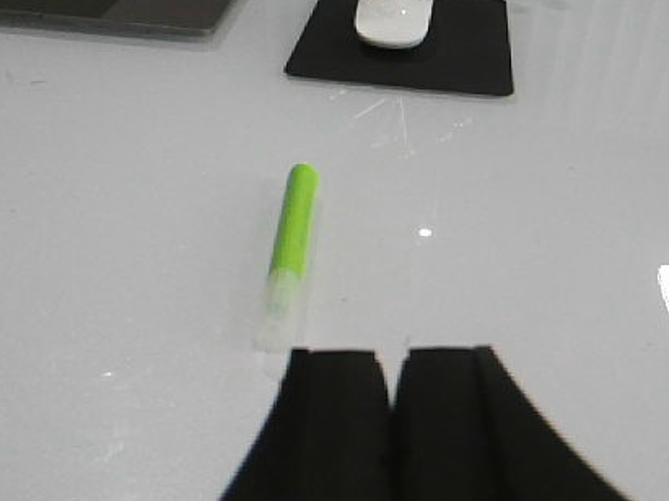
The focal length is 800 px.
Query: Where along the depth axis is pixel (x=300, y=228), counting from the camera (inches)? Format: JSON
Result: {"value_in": 15.6}
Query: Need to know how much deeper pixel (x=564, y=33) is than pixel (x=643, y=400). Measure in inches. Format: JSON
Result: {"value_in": 12.9}
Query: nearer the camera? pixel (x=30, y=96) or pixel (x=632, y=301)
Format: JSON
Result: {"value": "pixel (x=632, y=301)"}
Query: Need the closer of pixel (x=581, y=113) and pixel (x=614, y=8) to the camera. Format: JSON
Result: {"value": "pixel (x=581, y=113)"}
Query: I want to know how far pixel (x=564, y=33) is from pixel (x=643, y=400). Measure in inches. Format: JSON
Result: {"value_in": 16.3}
